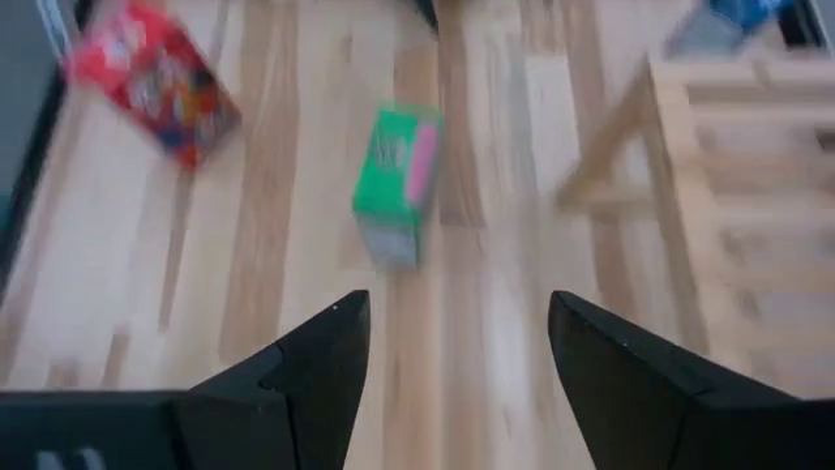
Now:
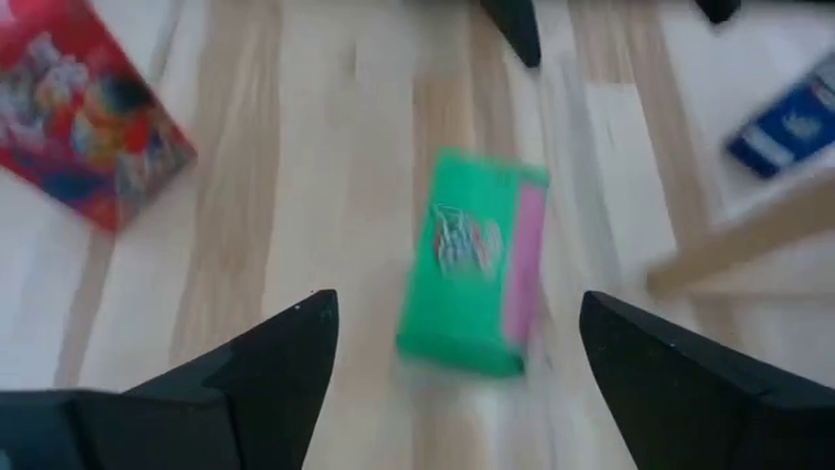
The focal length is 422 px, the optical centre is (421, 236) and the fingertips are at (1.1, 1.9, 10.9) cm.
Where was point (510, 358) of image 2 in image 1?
[411, 212]
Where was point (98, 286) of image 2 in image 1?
[187, 204]
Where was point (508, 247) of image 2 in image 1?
[411, 150]
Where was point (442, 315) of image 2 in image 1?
[373, 186]
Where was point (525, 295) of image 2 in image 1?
[422, 176]
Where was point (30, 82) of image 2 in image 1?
[154, 78]
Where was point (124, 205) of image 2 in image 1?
[200, 150]
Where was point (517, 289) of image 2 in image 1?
[416, 171]
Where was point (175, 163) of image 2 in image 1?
[228, 121]
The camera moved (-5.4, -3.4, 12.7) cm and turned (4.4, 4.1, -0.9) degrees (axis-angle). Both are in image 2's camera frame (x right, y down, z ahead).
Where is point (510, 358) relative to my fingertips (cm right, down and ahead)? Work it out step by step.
In image 1: (411, 212)
Lens distortion: small
Corrected for the turn = (411, 212) rotated by (-4.4, -4.1, 0.9) degrees = (381, 244)
Parallax in x = 381 - 510 = -129 px
Pixels from centre = 381 - 421 = -40 px
Depth = (focal length * move right - pixels from centre * move ahead) / parallax = (422 * (-5.4) - (-40) * 12.7) / (-129) = (-2278.8 - (-508)) / (-129) = -1770.8 / (-129) = 13.7 cm
Right of the camera = (x - centre x) * depth / focal length = (510 - 421) * 13.7 / 422 = 2.9 cm
Down from the camera = (y - centre y) * depth / focal length = (358 - 236) * 13.7 / 422 = 4.0 cm
From the fingertips = (right, down, depth) - fingertips = (2.9, 4.0, 13.7) - (1.1, 1.9, 10.9) = (1.8, 2.1, 2.8) cm
Between the fingers? no
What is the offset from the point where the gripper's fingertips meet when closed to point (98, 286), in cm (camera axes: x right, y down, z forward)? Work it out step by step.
In image 1: (187, 204)
Lens distortion: small
Corrected for the turn = (187, 204) rotated by (-4.4, -4.1, 0.9) degrees = (147, 232)
Parallax in y = 232 - 286 = -54 px
Pixels from centre = 232 - 236 = -4 px
Depth = (focal length * move down - pixels from centre * move ahead) / parallax = (422 * (-3.4) - (-4) * 12.7) / (-54) = (-1434.8 - (-50.8)) / (-54) = -1384 / (-54) = 25.6 cm
Right of the camera ~ -19.9 cm
Down from the camera ~ 3.1 cm
From the fingertips = (right, down, depth) - fingertips = (-19.9, 3.1, 25.6) - (1.1, 1.9, 10.9) = (-21.0, 1.2, 14.7) cm
Between the fingers? no
